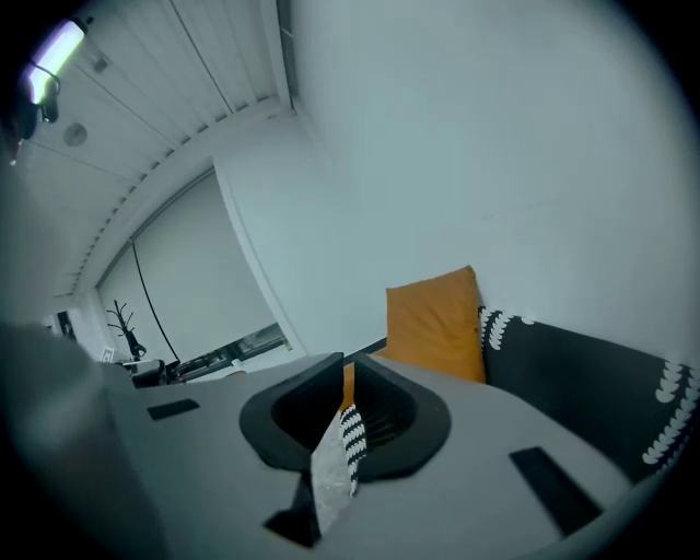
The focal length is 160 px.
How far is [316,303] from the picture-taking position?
1.394 metres

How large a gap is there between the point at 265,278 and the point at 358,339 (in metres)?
0.987

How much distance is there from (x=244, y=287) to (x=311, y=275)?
2.256ft

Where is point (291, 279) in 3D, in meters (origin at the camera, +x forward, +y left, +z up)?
(1.351, 0.496, -0.010)

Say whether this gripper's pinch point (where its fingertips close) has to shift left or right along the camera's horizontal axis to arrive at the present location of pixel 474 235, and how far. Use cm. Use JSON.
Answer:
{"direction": "right", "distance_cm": 36.1}

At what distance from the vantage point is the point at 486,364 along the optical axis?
40.2 cm

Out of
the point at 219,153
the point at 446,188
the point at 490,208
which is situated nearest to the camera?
the point at 490,208

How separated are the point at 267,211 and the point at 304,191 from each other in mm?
364

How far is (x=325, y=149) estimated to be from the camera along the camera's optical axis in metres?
1.172

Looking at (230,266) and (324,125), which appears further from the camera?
(230,266)

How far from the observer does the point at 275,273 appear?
1.330 m

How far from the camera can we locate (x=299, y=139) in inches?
49.65

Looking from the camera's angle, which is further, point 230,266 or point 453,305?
point 230,266

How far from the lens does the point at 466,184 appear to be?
0.347 m

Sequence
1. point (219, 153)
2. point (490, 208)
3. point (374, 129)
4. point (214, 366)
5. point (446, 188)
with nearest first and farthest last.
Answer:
point (490, 208), point (446, 188), point (374, 129), point (219, 153), point (214, 366)

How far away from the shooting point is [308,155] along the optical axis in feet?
4.231

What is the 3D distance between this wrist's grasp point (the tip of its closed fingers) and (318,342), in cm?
144.2

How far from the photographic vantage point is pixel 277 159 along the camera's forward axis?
4.115 feet

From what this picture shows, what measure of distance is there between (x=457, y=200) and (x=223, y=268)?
1.828 metres

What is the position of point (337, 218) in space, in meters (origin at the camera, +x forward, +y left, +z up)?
(1.367, 0.110, 0.515)

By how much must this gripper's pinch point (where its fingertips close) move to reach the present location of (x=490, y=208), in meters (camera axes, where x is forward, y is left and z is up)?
(0.210, -0.351, 0.225)

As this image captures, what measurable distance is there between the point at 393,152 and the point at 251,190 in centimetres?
130.2

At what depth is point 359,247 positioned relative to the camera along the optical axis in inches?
55.46

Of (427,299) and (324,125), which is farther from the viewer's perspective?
(324,125)

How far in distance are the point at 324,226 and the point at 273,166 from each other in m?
0.751

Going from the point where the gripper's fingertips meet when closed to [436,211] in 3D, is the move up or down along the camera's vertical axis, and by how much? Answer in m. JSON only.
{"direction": "up", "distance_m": 0.278}

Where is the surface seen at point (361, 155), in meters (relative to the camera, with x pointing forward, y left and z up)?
(0.756, -0.059, 0.647)
